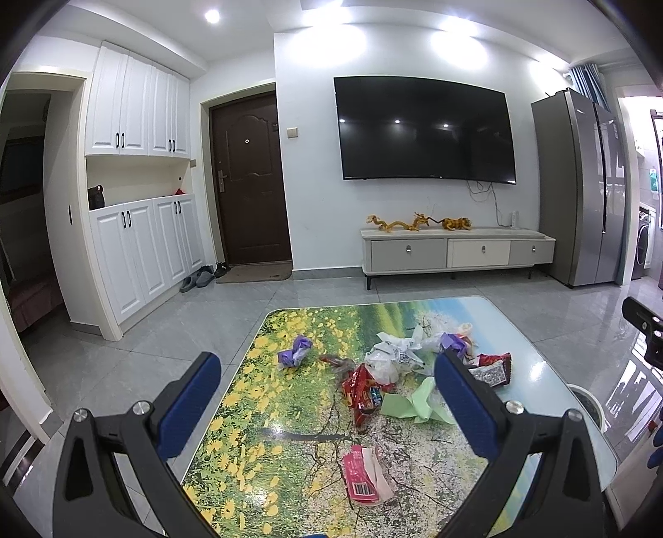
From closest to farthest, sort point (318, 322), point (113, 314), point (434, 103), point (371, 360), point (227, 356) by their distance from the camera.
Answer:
point (371, 360) < point (318, 322) < point (227, 356) < point (113, 314) < point (434, 103)

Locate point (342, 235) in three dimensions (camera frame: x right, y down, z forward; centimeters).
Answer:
(11.7, -35.5, 208.4)

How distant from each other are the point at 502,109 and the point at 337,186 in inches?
67.62

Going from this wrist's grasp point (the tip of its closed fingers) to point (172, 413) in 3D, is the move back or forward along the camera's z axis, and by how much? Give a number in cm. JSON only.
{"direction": "back", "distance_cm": 6.5}

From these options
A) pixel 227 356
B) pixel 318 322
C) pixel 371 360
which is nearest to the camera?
pixel 371 360

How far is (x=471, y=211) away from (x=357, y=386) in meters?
2.111

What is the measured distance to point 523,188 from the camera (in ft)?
5.748

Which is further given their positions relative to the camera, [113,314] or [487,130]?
[487,130]

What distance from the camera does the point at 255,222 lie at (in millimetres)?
2725

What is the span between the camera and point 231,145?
8.039ft

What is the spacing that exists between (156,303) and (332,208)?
1.727m

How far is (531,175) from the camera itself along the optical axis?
169.4cm

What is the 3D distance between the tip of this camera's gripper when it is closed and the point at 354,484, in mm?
199

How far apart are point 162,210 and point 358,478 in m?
2.465

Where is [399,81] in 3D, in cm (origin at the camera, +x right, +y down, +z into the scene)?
(56.8, -157.4, 151.8)

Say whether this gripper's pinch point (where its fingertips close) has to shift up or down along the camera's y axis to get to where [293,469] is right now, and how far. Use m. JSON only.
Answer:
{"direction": "down", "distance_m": 0.195}

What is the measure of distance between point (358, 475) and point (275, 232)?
105.90 inches

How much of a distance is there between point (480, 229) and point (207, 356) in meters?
2.208

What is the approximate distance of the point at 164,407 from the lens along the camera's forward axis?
65mm

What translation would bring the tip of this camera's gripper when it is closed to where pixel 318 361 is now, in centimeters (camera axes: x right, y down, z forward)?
(-1.6, 11.6, 32.1)

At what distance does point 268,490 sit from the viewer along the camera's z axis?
21.2 cm

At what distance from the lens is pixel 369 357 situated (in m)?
0.376

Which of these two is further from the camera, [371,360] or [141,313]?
[141,313]

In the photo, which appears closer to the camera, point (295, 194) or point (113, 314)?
point (113, 314)

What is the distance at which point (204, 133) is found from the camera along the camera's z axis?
7.476ft

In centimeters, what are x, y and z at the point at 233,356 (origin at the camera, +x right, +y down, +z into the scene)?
(-49.8, 40.9, 123.9)

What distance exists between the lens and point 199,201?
2.476 metres
